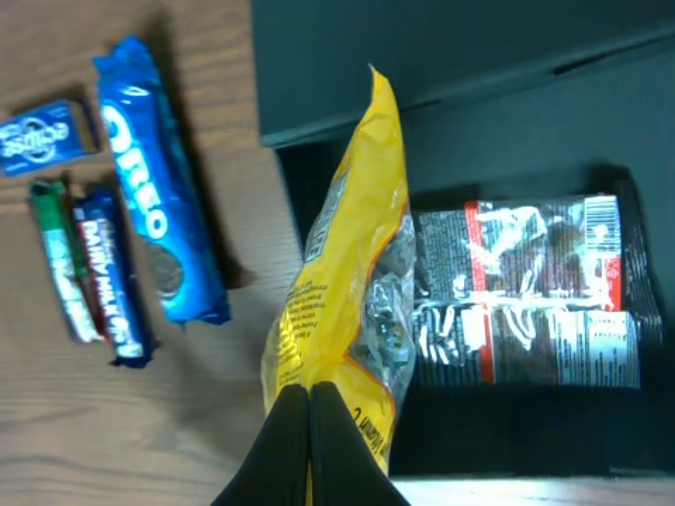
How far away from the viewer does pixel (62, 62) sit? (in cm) 30.5 centimetres
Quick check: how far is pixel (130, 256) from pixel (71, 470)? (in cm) 24.8 centimetres
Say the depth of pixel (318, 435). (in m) 0.074 metres
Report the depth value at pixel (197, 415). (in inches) 14.3 inches
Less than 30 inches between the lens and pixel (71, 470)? yes
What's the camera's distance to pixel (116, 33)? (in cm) 29.1 centimetres
